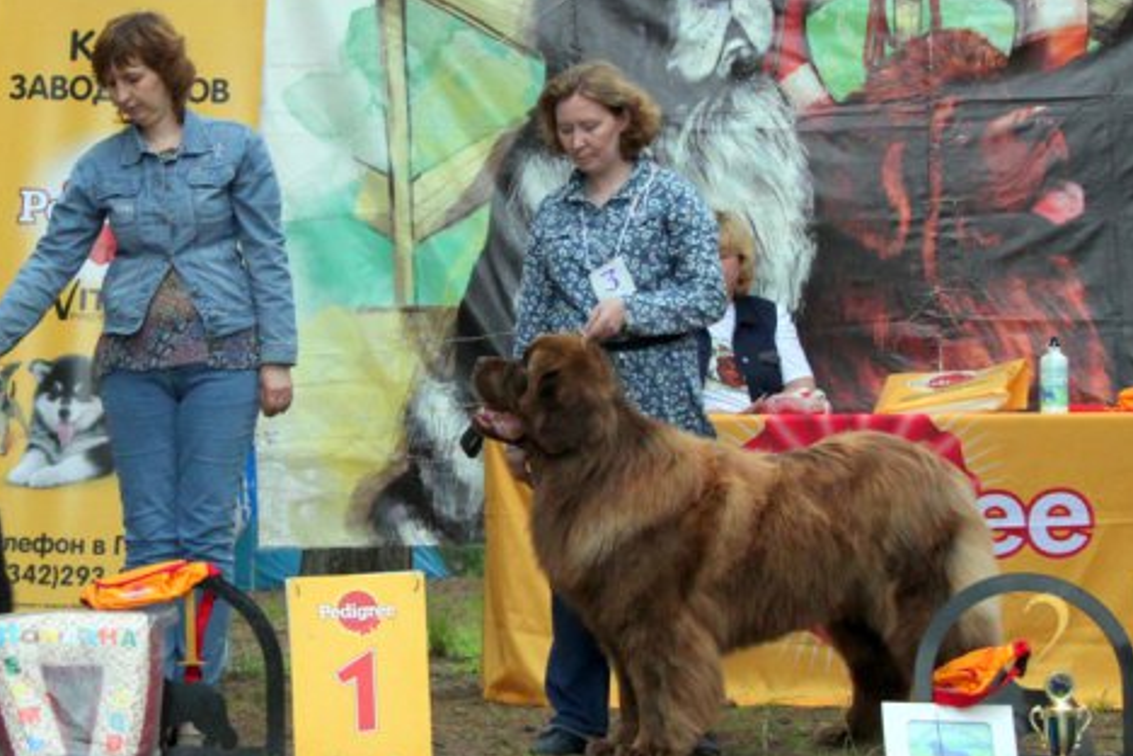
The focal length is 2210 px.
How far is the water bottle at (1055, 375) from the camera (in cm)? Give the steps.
Opposite edges: (1052, 336), (1054, 413)
Real size ≈ 22.3 cm
Size in pixels = √((1054 - 1052)² + (413 - 336)²) = 77 px
Depth = focal length · real size / size in pixels = 2210 · 22.3 / 77 = 640.0 cm
